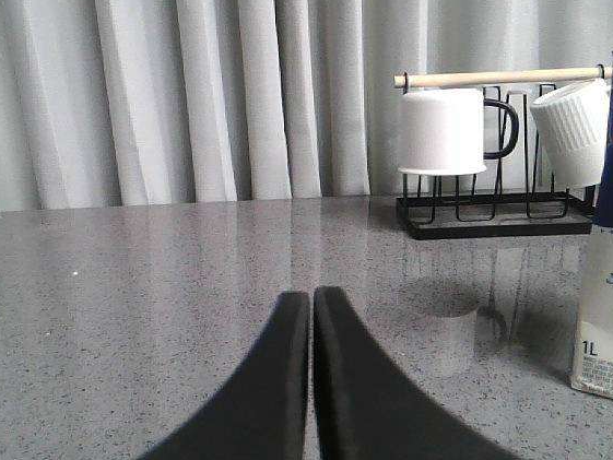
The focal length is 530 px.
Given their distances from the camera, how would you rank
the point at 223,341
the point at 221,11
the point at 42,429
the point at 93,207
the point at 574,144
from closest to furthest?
1. the point at 42,429
2. the point at 223,341
3. the point at 574,144
4. the point at 221,11
5. the point at 93,207

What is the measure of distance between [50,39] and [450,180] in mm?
565

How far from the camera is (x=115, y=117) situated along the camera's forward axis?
2.390 ft

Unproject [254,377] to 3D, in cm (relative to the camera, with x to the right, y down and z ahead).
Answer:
(-0.8, 2.2, 8.1)

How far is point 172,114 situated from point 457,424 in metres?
0.745

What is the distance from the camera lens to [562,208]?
0.669m

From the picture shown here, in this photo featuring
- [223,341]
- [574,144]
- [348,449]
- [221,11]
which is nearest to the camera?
[348,449]

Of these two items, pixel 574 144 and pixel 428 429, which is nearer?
pixel 428 429

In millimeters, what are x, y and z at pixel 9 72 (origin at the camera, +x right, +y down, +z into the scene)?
(-401, -213, 727)

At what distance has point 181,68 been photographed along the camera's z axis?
740mm

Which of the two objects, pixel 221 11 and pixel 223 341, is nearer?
pixel 223 341

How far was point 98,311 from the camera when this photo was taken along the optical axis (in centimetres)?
45.8

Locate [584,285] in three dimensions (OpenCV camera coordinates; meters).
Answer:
(0.160, 0.032, 0.310)

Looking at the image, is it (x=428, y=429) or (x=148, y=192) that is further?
(x=148, y=192)

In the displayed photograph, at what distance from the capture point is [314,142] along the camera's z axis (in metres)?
0.759

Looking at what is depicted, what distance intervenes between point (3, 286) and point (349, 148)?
1.524 feet

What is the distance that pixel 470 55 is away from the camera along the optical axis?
74.8cm

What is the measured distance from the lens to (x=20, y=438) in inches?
12.49

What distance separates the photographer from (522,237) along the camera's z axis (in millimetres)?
587

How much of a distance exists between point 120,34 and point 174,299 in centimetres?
40.4

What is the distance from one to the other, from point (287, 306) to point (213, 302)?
367 mm

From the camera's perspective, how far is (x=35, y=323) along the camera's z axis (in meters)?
0.446

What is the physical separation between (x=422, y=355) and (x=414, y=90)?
0.335 meters
